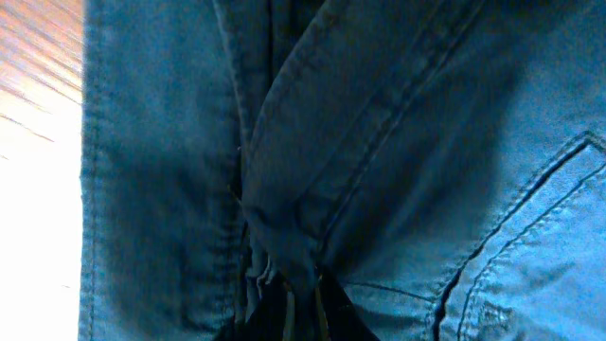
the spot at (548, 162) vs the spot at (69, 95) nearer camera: spot at (69, 95)
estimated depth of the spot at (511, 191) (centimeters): 11.0
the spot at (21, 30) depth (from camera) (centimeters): 6.7
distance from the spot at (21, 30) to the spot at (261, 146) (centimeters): 5.9
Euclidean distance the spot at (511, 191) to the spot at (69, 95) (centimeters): 13.8
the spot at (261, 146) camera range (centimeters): 8.7
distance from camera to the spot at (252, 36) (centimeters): 8.1
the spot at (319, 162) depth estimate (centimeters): 9.4
